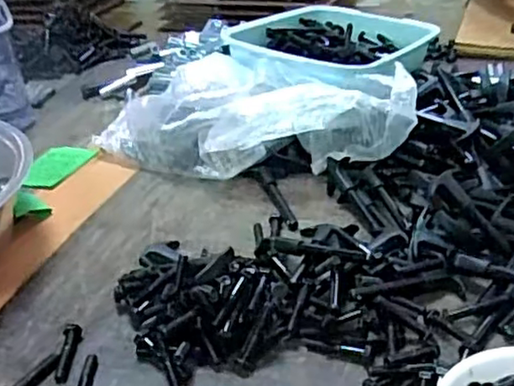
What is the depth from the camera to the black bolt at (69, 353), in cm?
57.6
